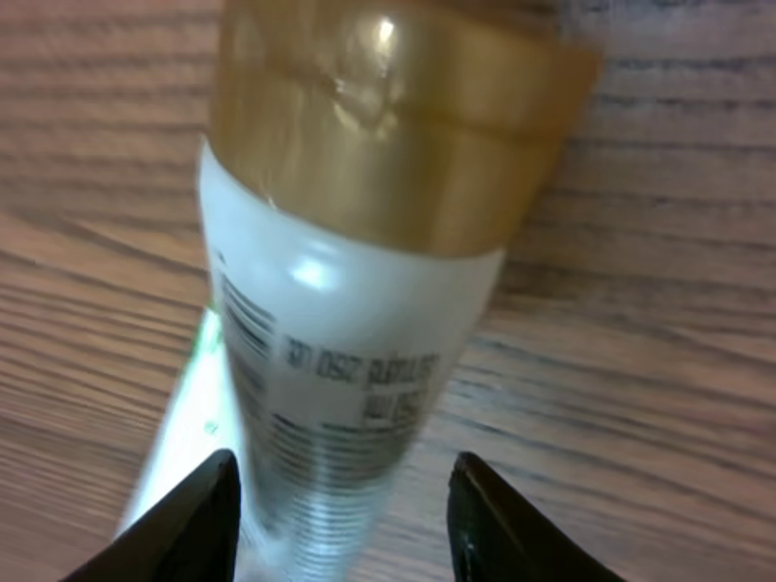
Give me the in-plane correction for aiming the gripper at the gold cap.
right: 0.4 inches and up: 2.5 inches
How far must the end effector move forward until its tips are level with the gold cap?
0.6 inches
